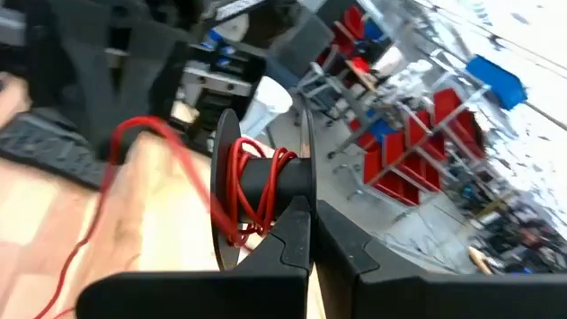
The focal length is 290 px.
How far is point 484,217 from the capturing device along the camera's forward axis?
409.3 cm

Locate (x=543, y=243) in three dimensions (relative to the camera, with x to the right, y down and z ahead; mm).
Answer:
(3290, 1059, 3648)

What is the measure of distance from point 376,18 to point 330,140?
2.631 metres

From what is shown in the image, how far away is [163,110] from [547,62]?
176.52 inches

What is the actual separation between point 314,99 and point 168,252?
11.523ft

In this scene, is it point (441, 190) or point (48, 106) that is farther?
point (441, 190)

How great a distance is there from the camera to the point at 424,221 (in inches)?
169.44

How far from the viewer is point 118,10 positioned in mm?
153

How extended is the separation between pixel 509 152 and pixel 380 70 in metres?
2.040

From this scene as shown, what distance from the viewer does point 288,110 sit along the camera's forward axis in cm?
395.7

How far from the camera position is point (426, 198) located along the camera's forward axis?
384.3cm

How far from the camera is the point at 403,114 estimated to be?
3299 mm

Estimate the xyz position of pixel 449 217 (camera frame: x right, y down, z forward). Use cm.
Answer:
(252.7, 87.4, 439.1)

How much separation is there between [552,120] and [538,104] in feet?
0.821

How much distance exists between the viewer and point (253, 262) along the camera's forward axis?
0.060 metres

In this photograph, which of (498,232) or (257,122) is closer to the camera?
(257,122)

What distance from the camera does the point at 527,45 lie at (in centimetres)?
346.0

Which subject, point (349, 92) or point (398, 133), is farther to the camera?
point (349, 92)

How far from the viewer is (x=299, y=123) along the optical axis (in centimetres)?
390.7

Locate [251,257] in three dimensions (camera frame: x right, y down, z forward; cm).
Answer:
(-0.7, 2.1, 6.3)

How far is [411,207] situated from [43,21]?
13.357 ft

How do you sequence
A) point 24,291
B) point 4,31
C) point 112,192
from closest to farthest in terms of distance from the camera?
point 4,31 < point 24,291 < point 112,192

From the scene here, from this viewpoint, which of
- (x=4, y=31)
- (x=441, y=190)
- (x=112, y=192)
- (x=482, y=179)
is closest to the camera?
(x=4, y=31)
